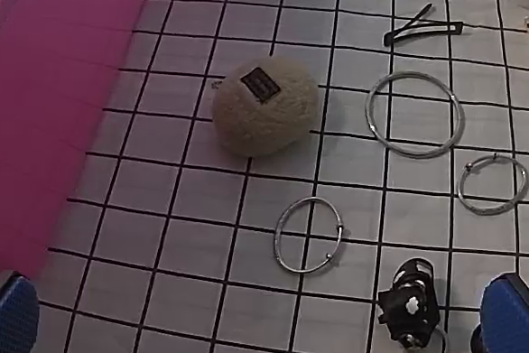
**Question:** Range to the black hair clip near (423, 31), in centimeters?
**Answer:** 43.2 cm.

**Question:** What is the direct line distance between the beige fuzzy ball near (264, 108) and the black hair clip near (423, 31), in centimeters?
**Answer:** 16.1 cm.

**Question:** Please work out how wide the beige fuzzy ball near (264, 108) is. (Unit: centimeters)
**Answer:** 7.6 cm.

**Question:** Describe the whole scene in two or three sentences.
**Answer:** A white surface with a black grid pattern holds a beige fuzzy ball with a dark label, three thin silvery rings, a black hair clip and a black item with a white flower-like shape on it. Something bright pink covers the left side. Blue fingertips show at the two lower corners.

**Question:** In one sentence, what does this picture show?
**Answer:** It shows a fuzzy ball, silvery rings and a few small black items spread out on a grid-patterned surface.

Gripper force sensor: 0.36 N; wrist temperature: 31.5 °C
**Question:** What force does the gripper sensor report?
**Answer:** 0.36 N

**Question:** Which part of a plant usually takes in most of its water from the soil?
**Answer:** The roots usually take in most of a plant's water.

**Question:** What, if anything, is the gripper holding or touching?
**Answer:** The gripper does not appear to be holding anything.

